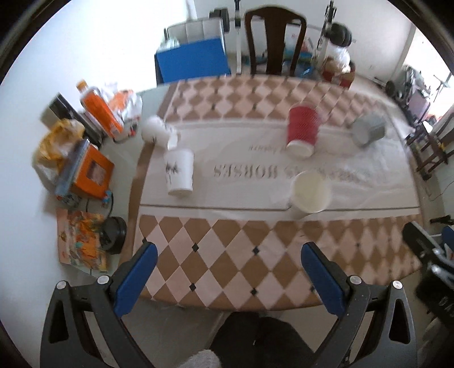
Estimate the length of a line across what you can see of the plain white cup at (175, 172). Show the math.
True size ≈ 5.7 cm
Edges: (165, 172), (193, 172)
Size in pixels = 193 - 165 = 28 px
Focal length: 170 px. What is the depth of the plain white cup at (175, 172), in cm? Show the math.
Depth = focal length * true size / size in pixels = 170 * 5.7 / 28 = 34.6 cm
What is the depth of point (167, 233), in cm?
34.9
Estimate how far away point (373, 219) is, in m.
0.32
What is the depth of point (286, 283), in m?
0.29
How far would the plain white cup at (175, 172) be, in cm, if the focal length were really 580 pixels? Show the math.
Depth = focal length * true size / size in pixels = 580 * 5.7 / 28 = 118.1 cm
